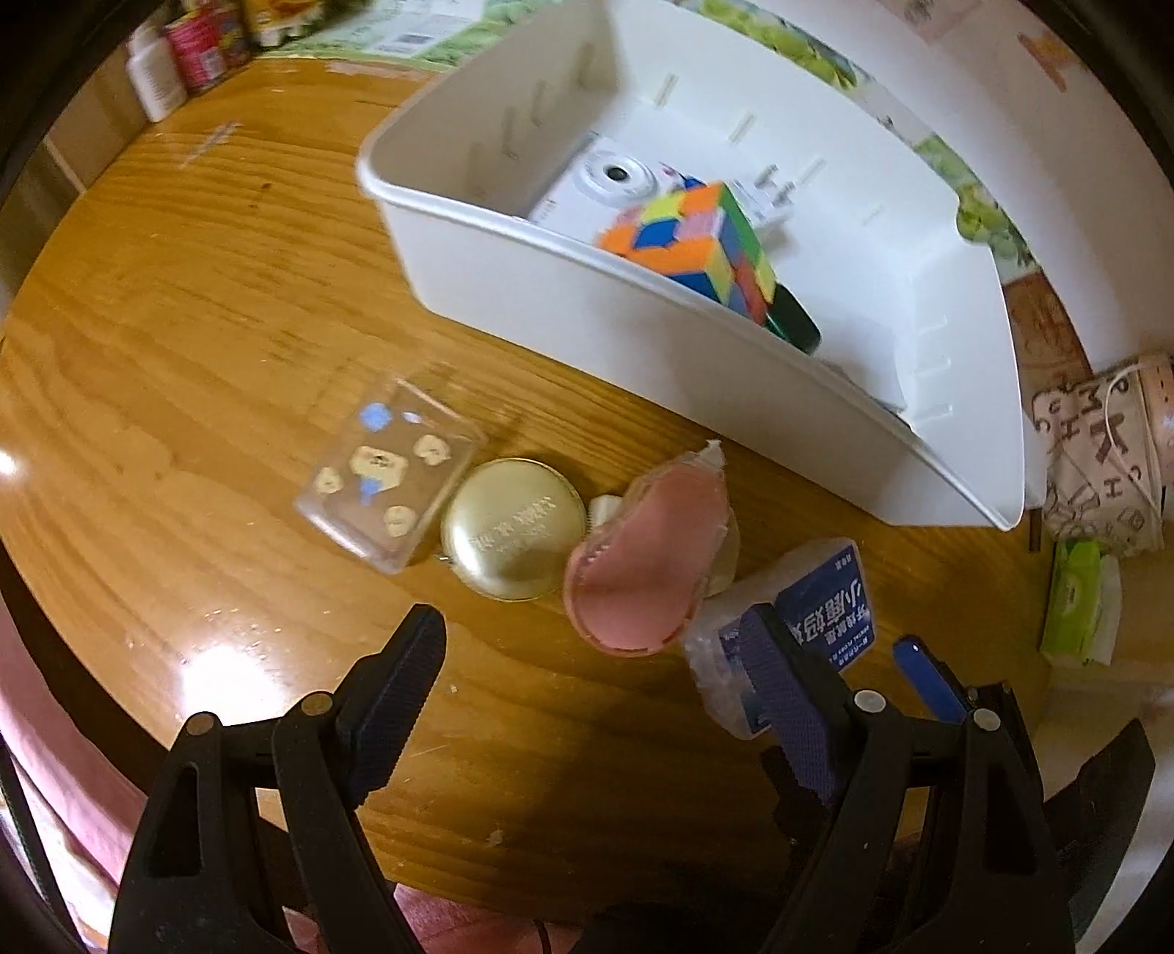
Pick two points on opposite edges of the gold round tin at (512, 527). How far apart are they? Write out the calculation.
Physical size ≈ 5.3 cm
Opposite edges: (480, 593), (545, 463)
Apparent size = √((545 − 480)² + (593 − 463)²) = 145 px
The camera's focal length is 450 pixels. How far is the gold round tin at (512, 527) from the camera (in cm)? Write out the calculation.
Depth = focal length × physical size ÷ apparent size = 450 × 5.3 ÷ 145 = 16.4 cm
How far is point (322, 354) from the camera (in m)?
0.164
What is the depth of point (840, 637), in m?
0.165
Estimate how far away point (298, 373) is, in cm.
16.1
